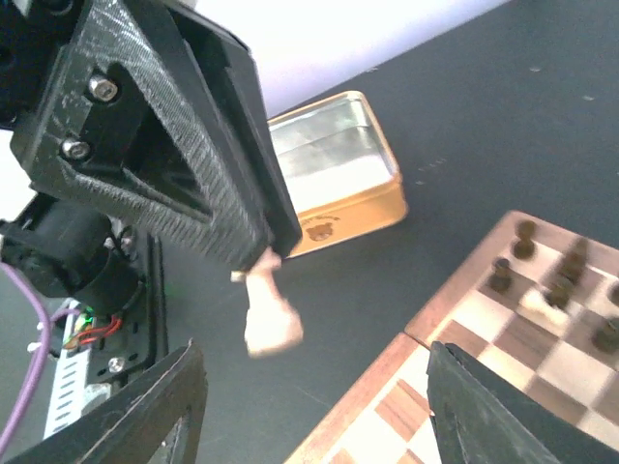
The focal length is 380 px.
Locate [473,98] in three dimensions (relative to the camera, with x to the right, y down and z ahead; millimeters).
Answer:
(211, -170, 472)

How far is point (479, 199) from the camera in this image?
0.367 meters

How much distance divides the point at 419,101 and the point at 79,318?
0.506m

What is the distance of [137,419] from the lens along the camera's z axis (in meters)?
0.061

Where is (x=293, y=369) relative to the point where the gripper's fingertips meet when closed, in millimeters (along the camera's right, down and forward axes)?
(-13, 82, 223)

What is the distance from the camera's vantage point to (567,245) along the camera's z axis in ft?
0.929

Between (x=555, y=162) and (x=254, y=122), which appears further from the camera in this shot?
(x=555, y=162)

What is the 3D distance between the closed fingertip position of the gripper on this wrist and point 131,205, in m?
0.073

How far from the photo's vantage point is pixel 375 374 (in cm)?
26.9

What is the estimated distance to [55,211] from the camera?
33.7 cm

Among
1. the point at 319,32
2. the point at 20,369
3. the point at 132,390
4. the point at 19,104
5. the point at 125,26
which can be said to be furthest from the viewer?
the point at 319,32

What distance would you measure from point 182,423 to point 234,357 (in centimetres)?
27.7

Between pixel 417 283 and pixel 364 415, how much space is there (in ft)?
0.409

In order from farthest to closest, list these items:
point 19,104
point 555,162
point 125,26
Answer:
point 555,162 → point 19,104 → point 125,26

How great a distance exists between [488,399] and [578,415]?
0.693 ft

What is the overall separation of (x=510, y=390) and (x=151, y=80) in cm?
10.9

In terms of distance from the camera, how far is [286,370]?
32.1cm

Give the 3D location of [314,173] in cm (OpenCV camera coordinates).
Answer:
(1.2, -7.6, 48.5)

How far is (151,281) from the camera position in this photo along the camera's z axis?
43.5cm

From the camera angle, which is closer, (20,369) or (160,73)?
(160,73)

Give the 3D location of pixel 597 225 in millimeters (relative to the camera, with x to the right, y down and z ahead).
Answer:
(242, -6, 310)

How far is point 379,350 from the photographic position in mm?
304

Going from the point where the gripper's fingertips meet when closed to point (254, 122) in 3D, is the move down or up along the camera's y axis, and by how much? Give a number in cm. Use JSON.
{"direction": "up", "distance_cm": 6.9}

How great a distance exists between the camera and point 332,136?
50.5 cm

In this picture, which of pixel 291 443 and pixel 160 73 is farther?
pixel 291 443

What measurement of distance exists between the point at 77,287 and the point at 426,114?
17.42 inches

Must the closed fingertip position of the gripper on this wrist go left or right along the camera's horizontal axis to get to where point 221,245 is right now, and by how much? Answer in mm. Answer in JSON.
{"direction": "left", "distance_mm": 27}
